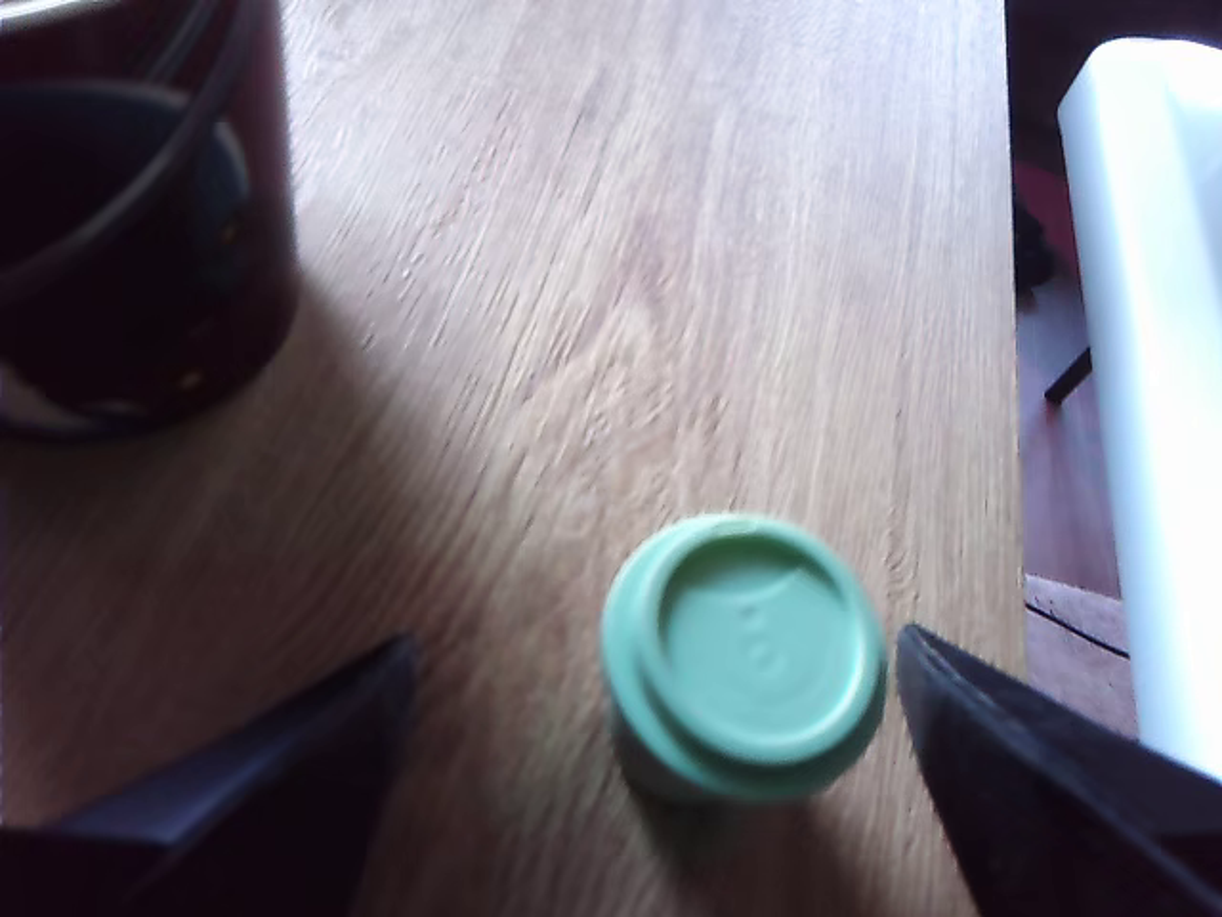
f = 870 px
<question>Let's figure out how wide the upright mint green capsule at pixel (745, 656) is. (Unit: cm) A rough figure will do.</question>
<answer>Somewhere near 4 cm.</answer>
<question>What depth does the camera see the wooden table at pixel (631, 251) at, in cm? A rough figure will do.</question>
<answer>Looks like 20 cm.</answer>
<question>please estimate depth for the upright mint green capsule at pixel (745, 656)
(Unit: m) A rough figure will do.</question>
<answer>Roughly 0.11 m.</answer>
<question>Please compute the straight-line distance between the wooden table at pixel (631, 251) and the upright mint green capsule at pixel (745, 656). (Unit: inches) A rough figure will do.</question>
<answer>Around 5 in.</answer>
